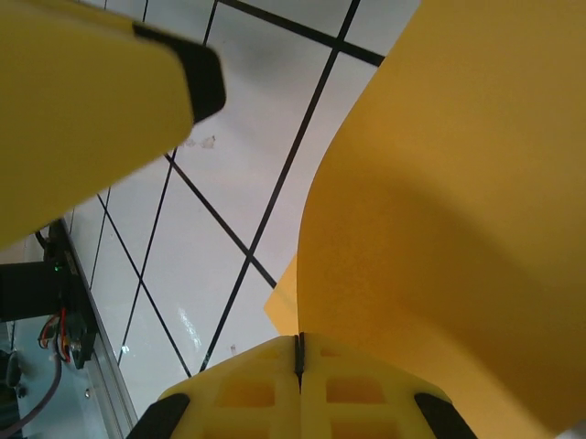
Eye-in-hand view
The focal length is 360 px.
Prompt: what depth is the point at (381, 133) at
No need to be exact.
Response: Roughly 12 centimetres.

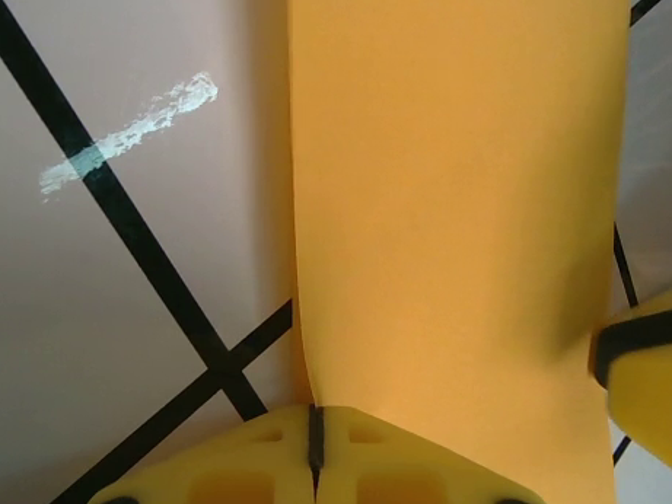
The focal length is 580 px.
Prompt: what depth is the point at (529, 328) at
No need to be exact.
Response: Roughly 13 centimetres.

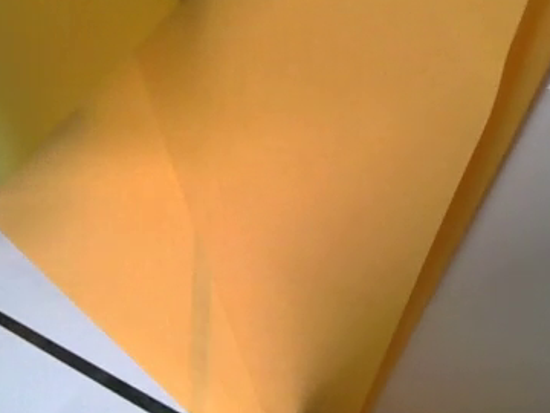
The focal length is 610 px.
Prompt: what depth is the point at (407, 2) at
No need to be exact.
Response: Roughly 7 centimetres.

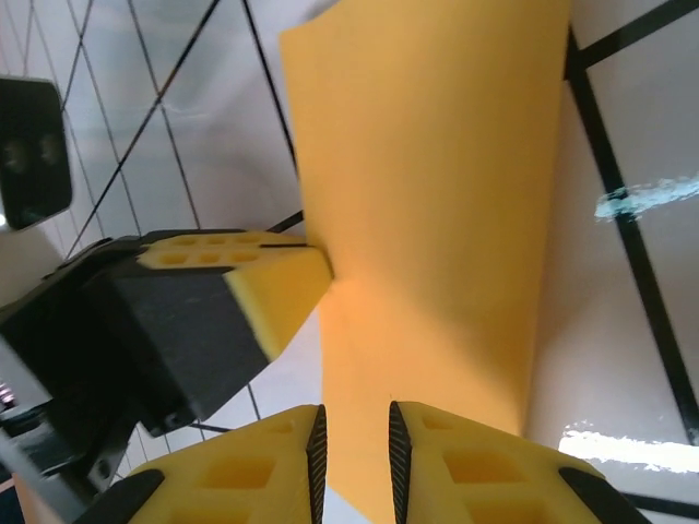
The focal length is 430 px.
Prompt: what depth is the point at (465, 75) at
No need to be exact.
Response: Roughly 11 centimetres.

